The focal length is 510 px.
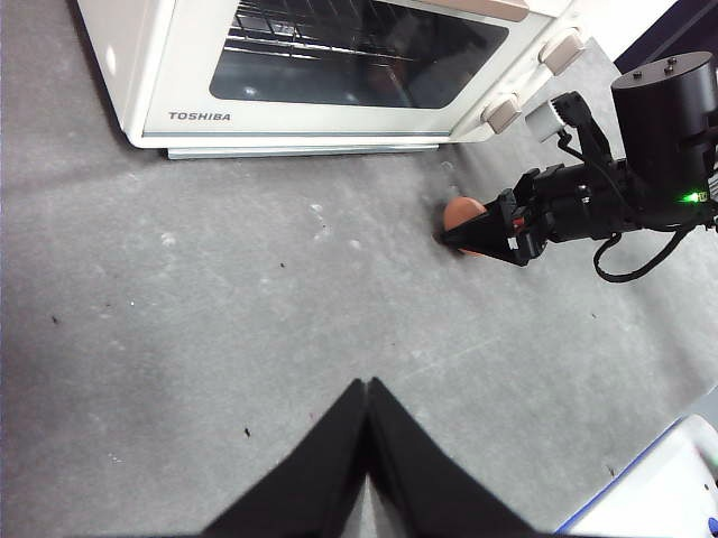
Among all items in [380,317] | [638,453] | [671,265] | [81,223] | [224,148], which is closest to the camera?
[81,223]

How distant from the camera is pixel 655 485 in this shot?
1.487ft

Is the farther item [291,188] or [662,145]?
[291,188]

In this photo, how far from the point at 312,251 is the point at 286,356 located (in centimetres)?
9.2

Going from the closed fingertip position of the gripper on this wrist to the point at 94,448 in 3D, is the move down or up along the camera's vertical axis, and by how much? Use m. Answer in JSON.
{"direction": "down", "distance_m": 0.062}

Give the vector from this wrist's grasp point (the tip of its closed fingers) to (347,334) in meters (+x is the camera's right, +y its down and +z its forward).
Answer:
(-0.016, 0.018, 0.252)

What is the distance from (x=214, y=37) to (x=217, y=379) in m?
0.20

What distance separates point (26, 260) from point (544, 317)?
1.393 feet

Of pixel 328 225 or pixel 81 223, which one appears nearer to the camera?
pixel 81 223

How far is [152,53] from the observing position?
0.27 metres

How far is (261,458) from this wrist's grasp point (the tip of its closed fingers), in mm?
206

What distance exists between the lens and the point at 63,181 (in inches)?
12.75

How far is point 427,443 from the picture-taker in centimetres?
8.7

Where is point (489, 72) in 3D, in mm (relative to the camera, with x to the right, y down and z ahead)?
(104, -168, 435)

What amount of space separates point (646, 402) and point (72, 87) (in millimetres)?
572

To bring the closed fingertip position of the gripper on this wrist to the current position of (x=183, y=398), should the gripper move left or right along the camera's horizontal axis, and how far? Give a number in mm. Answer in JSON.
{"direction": "left", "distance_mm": 108}

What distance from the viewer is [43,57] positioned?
14.20 inches

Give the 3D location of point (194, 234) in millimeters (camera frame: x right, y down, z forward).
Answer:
(-119, -24, 351)

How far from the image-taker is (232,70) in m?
0.31

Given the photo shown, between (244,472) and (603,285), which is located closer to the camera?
(244,472)

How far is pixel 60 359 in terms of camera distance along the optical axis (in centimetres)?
27.4

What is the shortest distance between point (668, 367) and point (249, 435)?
473mm

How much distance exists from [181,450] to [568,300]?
404 millimetres

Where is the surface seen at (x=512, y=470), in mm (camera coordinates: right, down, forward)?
(109, 152, 388)

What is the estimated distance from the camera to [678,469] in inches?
18.88

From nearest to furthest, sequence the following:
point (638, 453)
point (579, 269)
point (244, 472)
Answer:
point (244, 472)
point (638, 453)
point (579, 269)

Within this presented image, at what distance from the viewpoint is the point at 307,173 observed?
17.16 inches
